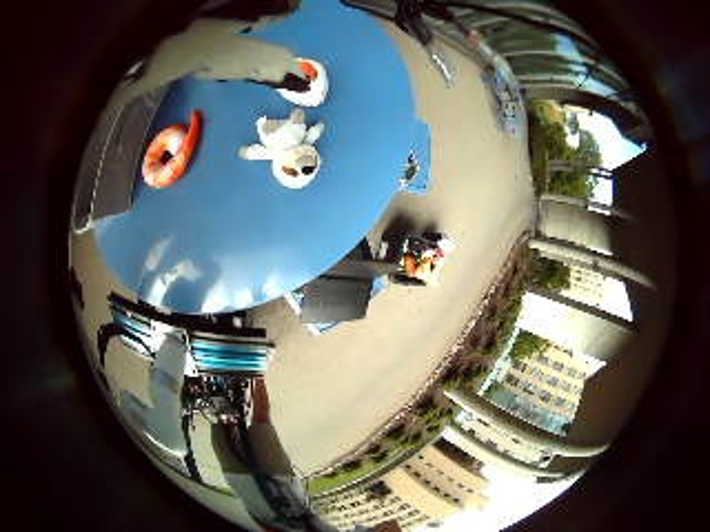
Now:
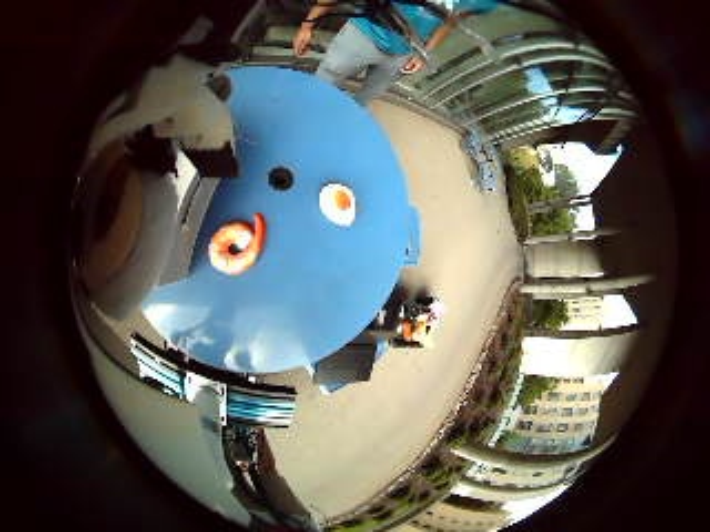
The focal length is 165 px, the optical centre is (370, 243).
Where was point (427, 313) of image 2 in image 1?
[433, 250]
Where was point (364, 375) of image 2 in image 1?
[359, 313]
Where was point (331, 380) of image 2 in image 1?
[321, 318]
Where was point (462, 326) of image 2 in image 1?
[467, 270]
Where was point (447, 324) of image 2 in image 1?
[451, 265]
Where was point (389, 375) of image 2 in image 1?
[386, 313]
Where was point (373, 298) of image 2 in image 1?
[358, 215]
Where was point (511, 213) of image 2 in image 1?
[530, 163]
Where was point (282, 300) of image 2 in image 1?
[225, 214]
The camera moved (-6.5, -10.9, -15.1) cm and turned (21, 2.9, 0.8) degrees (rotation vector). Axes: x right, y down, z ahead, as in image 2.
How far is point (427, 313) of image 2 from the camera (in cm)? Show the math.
In image 1: (433, 250)
Lens distortion: small
Without the rotation = (433, 250) rotated by (-21, -2.9, -0.8) degrees = (429, 313)
Disparity in x = 429 - 427 = 2 px, too small to triangulate
Estimated depth ≈ 141.4 cm
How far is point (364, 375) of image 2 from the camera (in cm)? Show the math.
In image 1: (359, 313)
Lens distortion: too large to triangulate
Estimated depth ≈ 80.7 cm
